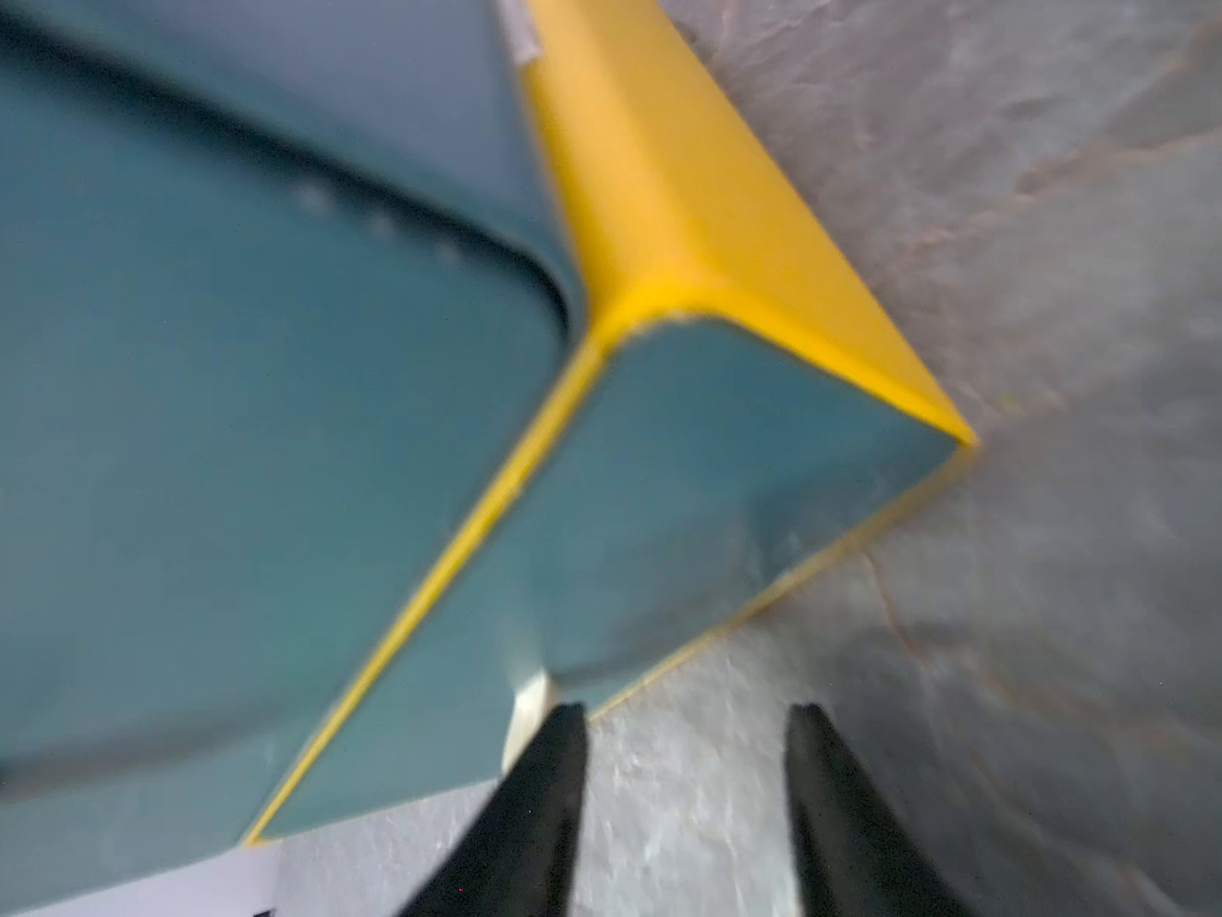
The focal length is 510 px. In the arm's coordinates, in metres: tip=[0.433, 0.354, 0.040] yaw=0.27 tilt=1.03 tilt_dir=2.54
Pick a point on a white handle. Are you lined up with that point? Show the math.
White handle: pixel (529, 704)
Going straight down, the gripper lands at: (764, 719)
Gap right in the image ≈ -0.026 m
Gap up in the image ≈ 0.004 m
Image right, in the arm's axes = (cos(yaw), sin(yaw)) = (cos(0.27), sin(0.27)) = (0.964, 0.267)
Image up, in the arm's axes = (-sin(yaw), cos(yaw)) = (-0.267, 0.964)
Move = gap right × image right + gap up × image up = -0.026 × (0.964, 0.267) + 0.004 × (-0.267, 0.964) = (-0.026, -0.003) m
New position = tip + move = (0.433, 0.354) + (-0.026, -0.003) = (0.407, 0.351) m
Length of the move = √((-0.026)² + (-0.003)²) = 0.026 m
Lined up (within 0.02 m)? 0.026 ≥ 0.02, so no
